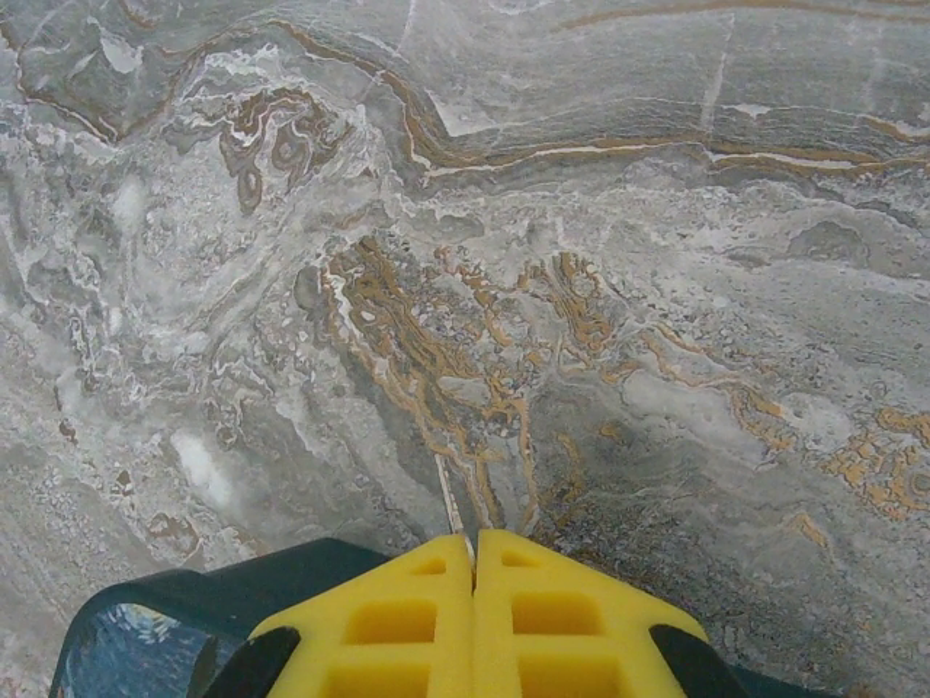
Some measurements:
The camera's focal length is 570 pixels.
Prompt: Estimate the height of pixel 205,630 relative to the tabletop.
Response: Its height is 7.6 centimeters.

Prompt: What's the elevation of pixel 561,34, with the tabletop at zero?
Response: It's 0.0 centimeters up.

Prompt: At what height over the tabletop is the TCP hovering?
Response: The drop is 7.0 centimeters.

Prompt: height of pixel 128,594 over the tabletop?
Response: It's 7.5 centimeters up.

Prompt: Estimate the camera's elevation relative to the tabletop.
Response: It's 16.4 centimeters up.

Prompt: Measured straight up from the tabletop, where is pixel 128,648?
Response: It's 7.7 centimeters up.

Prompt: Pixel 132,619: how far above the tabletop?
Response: Its height is 7.6 centimeters.

